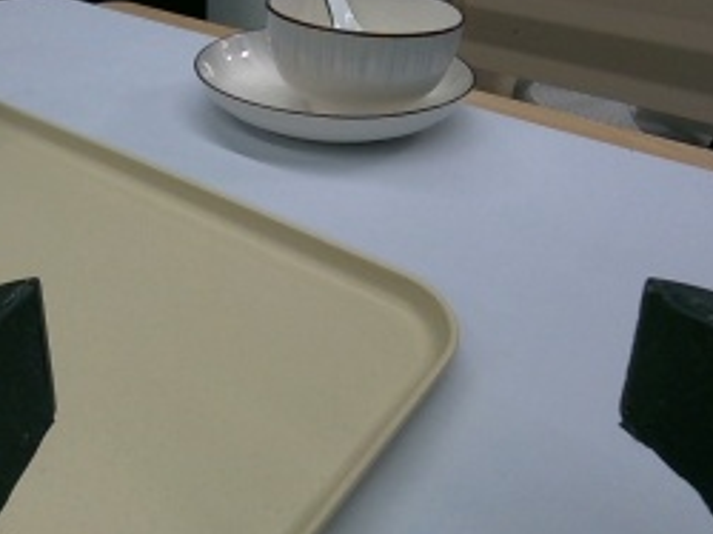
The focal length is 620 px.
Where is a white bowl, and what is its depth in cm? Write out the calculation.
Pixel: (380, 67)
Edges: (268, 36), (455, 53)
Span in the image = √((455 − 268)² + (53 − 36)²) = 188 px
Physical span ≈ 10.4 cm
Distance = focal length × physical span / span in the image = 620 × 10.4 / 188 = 34.3 cm
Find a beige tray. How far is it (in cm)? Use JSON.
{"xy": [249, 349], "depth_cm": 22.1}
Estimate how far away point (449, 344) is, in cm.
21.4
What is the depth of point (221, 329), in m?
0.230
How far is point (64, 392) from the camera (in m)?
0.203
